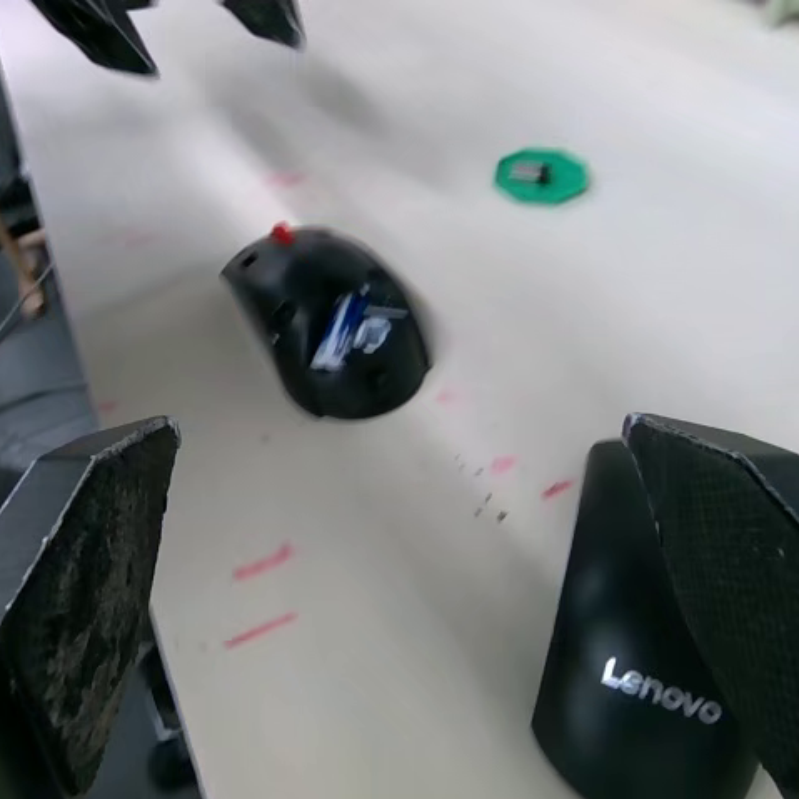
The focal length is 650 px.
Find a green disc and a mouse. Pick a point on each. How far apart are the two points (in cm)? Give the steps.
Green disc: pixel (532, 175), depth ≈ 31.9 cm
Mouse: pixel (336, 324), depth ≈ 24.5 cm
Difference across the image ≈ 12.8 cm
Depth difference = 31.9 - 24.5 = 7.4 cm
Straight-line distance = √(difference across the image² + depth difference²) = √(12.8² + 7.4²) = 14.8 cm
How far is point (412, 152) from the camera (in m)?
0.356
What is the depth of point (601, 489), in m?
0.195
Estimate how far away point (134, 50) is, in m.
0.232
